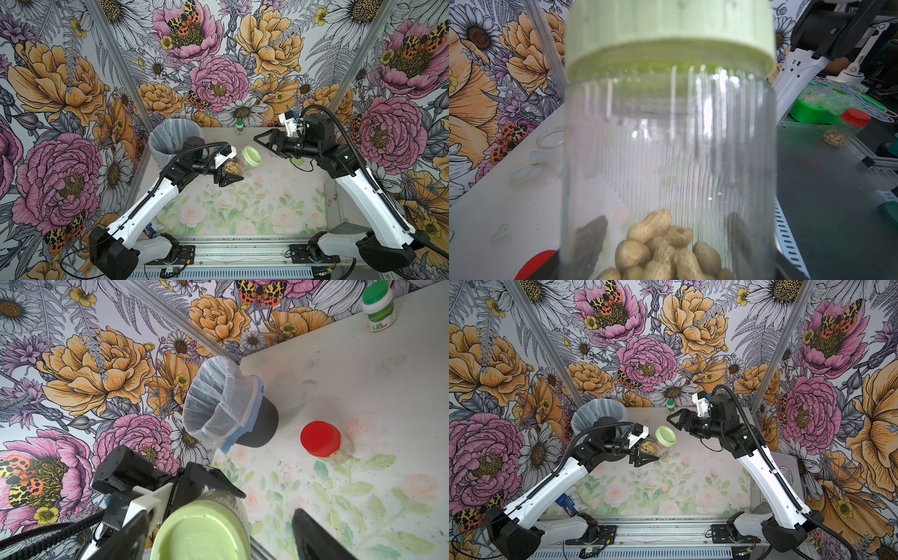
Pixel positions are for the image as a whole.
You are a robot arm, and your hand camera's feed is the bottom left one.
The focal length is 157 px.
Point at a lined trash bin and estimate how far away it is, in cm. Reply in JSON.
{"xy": [226, 406], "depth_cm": 37.5}
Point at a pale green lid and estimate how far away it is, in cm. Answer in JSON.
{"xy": [201, 532], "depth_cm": 13.5}
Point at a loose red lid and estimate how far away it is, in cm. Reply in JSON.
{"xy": [321, 438], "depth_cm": 32.2}
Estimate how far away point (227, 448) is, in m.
0.445
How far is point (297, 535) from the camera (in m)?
0.088
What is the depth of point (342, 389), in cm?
43.3
